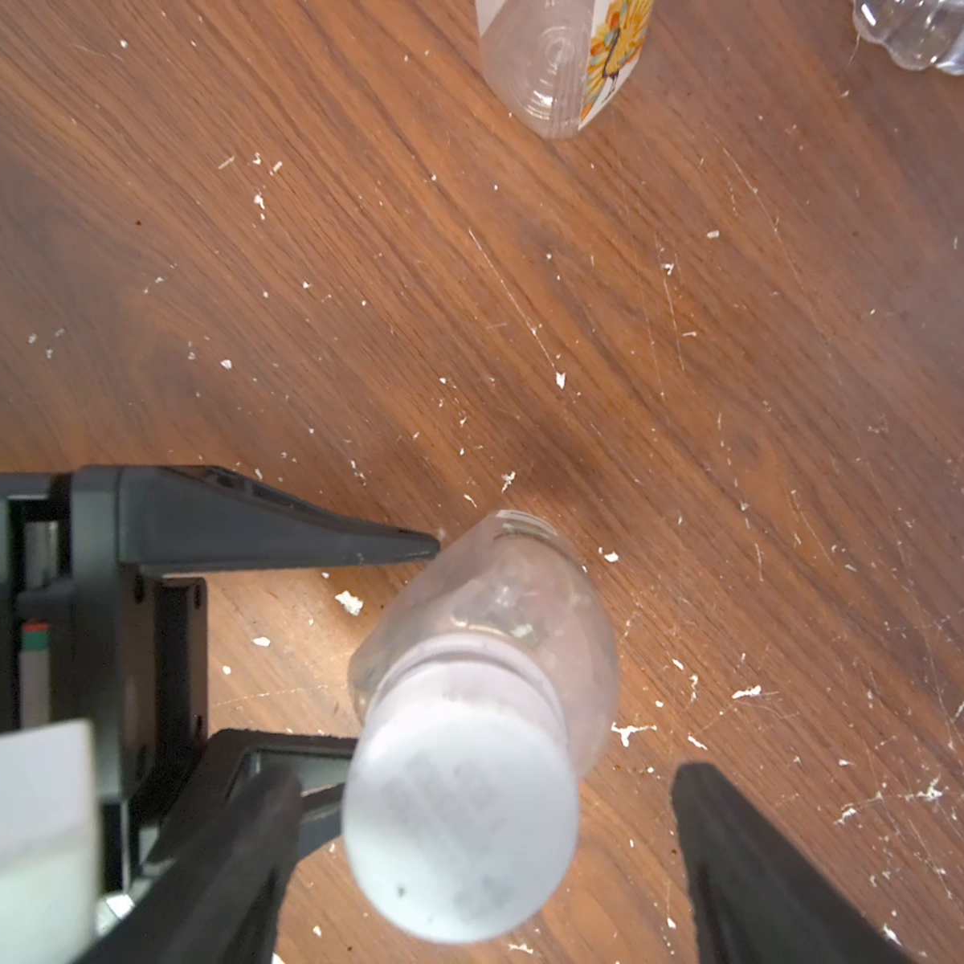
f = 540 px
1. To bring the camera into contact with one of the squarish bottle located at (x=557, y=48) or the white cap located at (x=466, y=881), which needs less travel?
The white cap.
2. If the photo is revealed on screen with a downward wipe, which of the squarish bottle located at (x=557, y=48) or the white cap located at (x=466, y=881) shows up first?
The squarish bottle.
